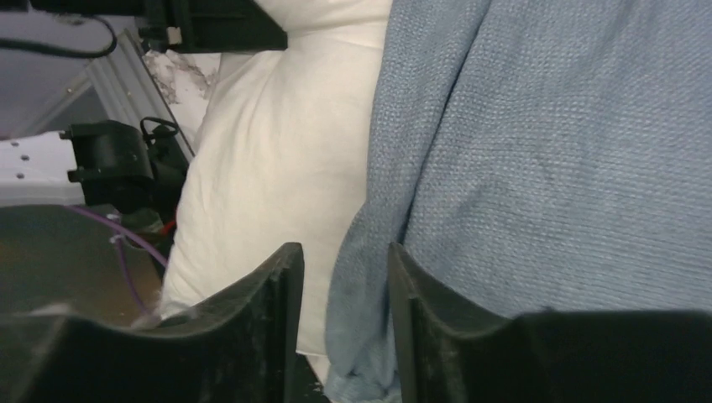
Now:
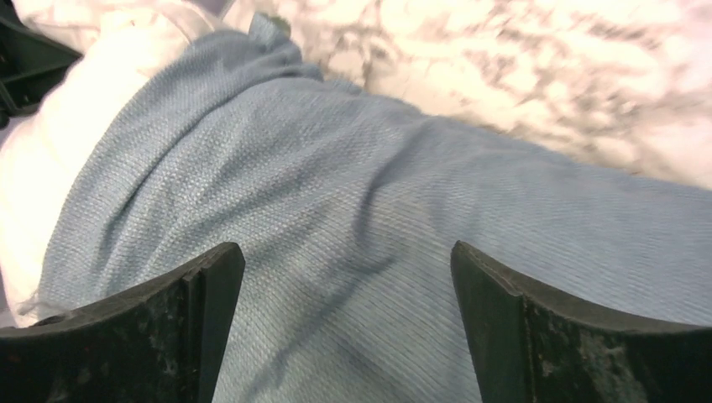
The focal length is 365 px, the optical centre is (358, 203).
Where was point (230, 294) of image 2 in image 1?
on the gripper
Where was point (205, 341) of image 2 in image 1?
on the gripper
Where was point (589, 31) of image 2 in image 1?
out of view
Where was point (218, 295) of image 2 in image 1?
on the gripper
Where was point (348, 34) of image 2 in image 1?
out of view
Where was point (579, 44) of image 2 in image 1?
out of view
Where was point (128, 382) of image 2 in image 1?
on the gripper
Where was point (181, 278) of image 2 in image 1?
on the gripper
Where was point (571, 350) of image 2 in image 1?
on the gripper
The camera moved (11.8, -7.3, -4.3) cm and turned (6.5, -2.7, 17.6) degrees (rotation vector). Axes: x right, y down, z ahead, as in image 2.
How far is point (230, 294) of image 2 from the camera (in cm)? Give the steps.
Same point in image 1: it moves with the camera, so can't triangulate
Estimated depth ~ 13.4 cm
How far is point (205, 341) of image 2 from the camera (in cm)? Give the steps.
Same point in image 1: it moves with the camera, so can't triangulate
Estimated depth ~ 11.3 cm
